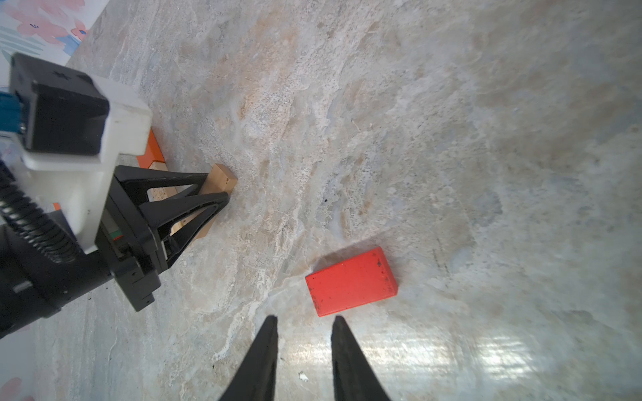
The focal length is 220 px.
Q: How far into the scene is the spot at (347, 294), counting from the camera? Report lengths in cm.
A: That's 16.1cm.
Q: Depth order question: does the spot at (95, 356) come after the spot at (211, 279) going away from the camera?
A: yes
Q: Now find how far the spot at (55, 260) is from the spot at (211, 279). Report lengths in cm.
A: About 13.6cm apart.
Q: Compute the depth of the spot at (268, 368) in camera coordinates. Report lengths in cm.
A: Somewhere near 7.2cm.
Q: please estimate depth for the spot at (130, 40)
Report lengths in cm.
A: 33.1cm from the camera.
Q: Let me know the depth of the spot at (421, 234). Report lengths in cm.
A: Approximately 15.4cm.
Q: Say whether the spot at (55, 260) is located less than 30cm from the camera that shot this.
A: yes
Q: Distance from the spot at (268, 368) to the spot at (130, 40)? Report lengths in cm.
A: approx 44.7cm
